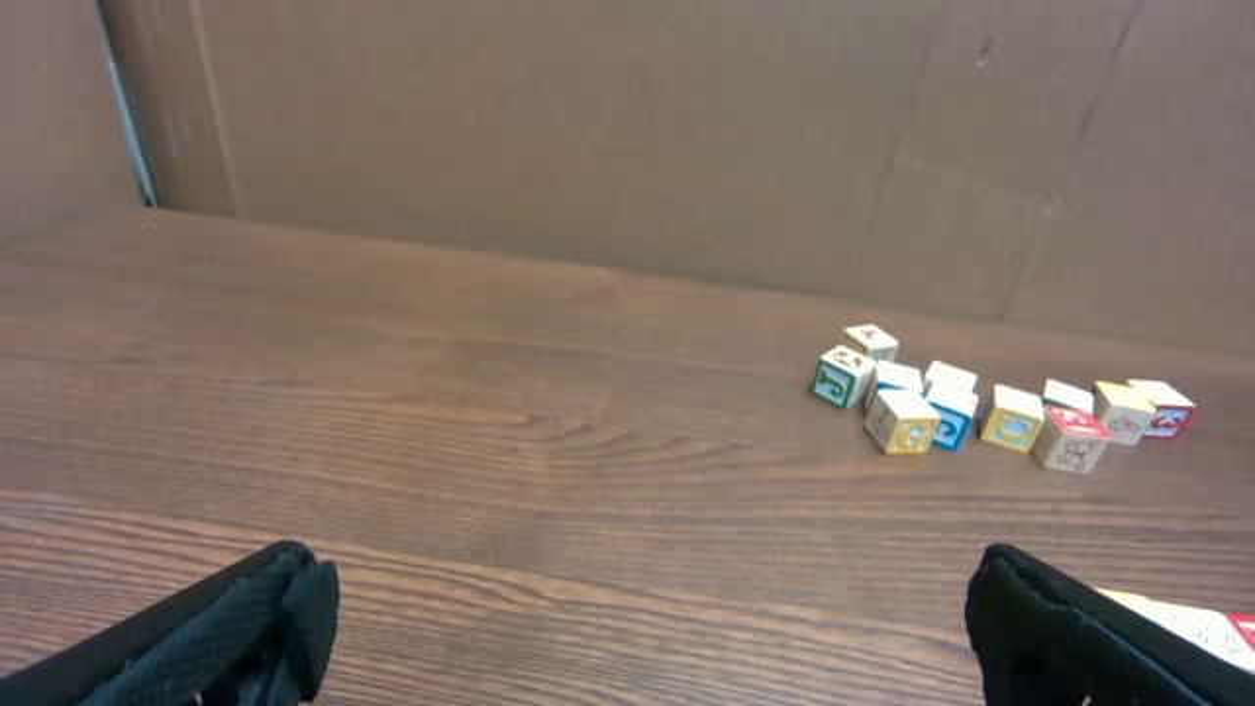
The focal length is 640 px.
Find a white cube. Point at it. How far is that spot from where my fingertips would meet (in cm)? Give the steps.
Where the fingertips would meet: at (623, 580), depth: about 9.5 cm
White cube: at (873, 342), depth: about 47.6 cm
Forward = object depth - fingertip depth = 47.6 - 9.5 = 38.1 cm
Right of the fingertips: about 18.3 cm
Down from the fingertips: about -4.4 cm
Straight-line distance = sqrt(forward^2 + right^2 + down^2) = sqrt(38.1^2 + 18.3^2 + (-4.4)^2) = 42.5 cm
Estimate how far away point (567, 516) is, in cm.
33.3
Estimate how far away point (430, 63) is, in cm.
57.2
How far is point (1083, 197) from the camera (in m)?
0.550
